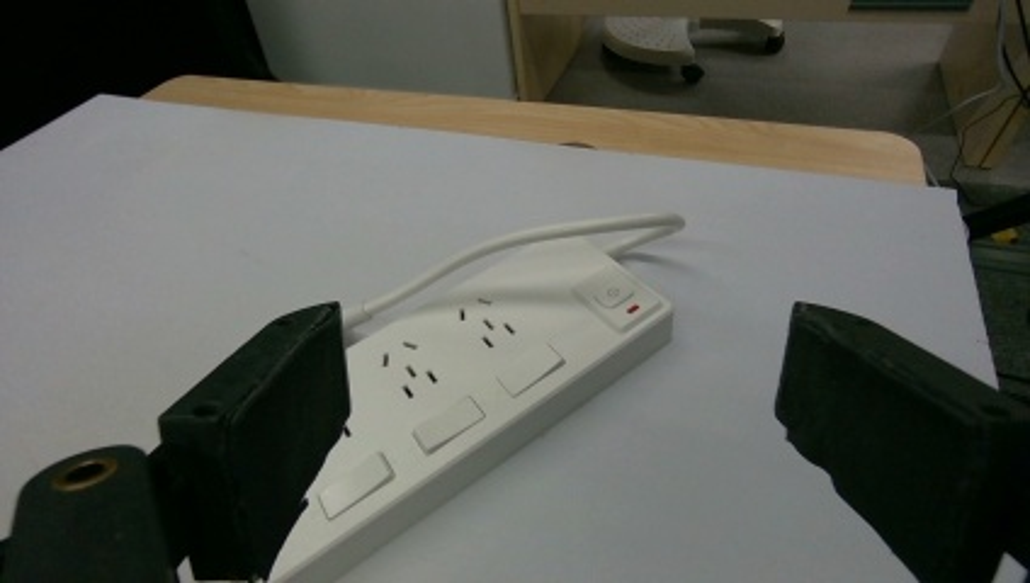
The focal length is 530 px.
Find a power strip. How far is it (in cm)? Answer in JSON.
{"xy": [470, 375], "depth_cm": 24.1}
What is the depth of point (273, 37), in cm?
148.7
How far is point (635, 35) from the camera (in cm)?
173.1
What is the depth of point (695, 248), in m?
0.314
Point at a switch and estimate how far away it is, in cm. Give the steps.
Position in the image: (438, 431)
Edges: (419, 443), (475, 405)
Span in pixels = √((475 − 419)² + (443 − 405)²) = 68 px
Physical span ≈ 2.8 cm
Depth = focal length × physical span ÷ span in pixels = 530 × 2.8 ÷ 68 = 21.8 cm
